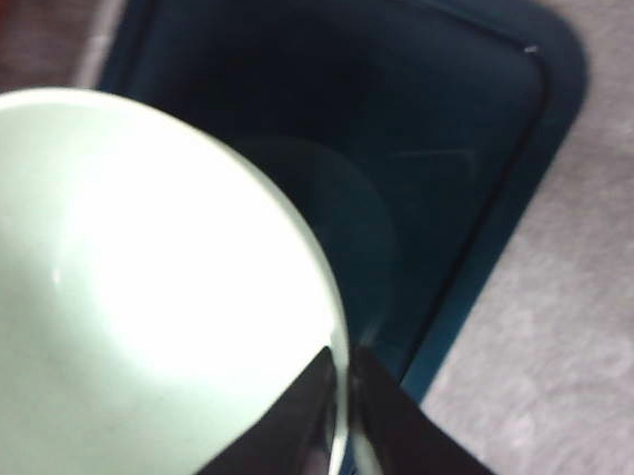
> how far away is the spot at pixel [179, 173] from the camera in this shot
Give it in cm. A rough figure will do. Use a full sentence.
The z-distance from the camera to the spot at pixel [179, 173] is 14 centimeters.
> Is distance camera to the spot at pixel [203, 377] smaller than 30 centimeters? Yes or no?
Yes
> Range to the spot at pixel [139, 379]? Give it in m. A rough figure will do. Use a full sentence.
From the viewpoint of this photo, the spot at pixel [139, 379] is 0.16 meters away.
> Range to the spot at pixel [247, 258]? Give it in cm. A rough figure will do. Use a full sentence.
The spot at pixel [247, 258] appears at a camera distance of 15 centimeters.
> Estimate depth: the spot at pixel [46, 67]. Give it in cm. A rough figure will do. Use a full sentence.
The distance between the lens and the spot at pixel [46, 67] is 20 centimeters.
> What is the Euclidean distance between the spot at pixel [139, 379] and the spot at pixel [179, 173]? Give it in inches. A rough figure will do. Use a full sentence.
The estimated distance from the spot at pixel [179, 173] to the spot at pixel [139, 379] is 3 inches.
